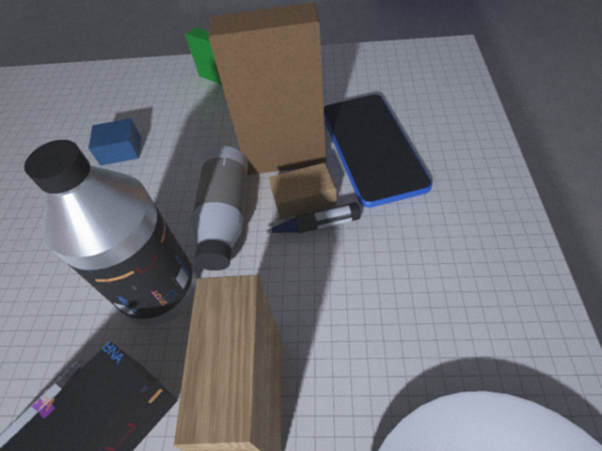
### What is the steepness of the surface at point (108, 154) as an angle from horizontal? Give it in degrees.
90

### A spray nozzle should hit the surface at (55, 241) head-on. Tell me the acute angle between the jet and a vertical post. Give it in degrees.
57

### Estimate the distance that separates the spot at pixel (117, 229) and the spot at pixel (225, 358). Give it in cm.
10.7

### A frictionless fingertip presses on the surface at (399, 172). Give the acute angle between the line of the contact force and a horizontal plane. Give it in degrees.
90

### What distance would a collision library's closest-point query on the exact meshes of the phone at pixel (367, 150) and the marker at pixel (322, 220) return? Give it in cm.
0.7

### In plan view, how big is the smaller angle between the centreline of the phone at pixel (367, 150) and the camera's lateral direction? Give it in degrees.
76

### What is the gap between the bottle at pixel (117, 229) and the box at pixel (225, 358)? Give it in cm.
5.5

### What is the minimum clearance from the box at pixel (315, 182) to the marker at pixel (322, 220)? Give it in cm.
0.8

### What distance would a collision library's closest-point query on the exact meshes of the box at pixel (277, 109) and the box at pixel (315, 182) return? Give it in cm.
1.8

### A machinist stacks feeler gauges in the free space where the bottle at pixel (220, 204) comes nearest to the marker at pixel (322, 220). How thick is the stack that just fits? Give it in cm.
1.9

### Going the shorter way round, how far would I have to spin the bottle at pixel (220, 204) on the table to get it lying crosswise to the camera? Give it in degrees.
90

